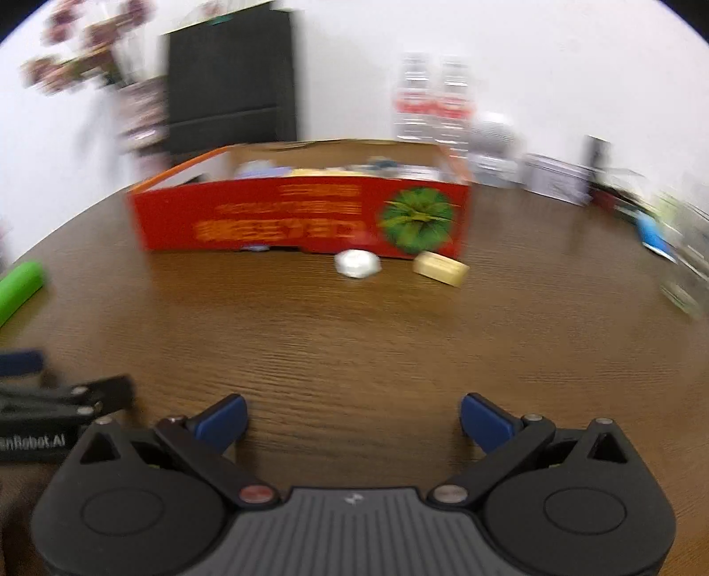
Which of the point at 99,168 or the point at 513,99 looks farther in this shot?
the point at 99,168

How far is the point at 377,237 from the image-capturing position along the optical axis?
26.8cm

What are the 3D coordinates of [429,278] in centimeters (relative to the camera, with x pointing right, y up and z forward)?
(6.0, 3.3, 25.4)

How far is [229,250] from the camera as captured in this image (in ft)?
0.978

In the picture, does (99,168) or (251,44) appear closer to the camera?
(251,44)

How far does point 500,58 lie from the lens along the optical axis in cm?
40.9

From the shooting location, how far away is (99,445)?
0.065m

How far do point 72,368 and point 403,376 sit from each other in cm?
22.6

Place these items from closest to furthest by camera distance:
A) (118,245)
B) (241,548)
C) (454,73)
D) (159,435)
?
(241,548)
(159,435)
(118,245)
(454,73)

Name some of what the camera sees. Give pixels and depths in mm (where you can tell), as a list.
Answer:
- green roll (20, 286)
- yellow block (440, 268): 244 mm
- red cardboard box (266, 217): 268 mm

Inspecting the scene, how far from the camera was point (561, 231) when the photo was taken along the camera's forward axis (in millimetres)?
358

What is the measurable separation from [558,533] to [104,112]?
99.6 centimetres

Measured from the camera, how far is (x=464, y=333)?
0.202 metres

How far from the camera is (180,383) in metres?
0.169

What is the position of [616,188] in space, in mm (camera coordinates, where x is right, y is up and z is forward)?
(537, 270, 475)

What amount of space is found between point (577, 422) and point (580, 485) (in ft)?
0.393

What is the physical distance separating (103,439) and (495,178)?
0.607 meters

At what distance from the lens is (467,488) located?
0.059 metres
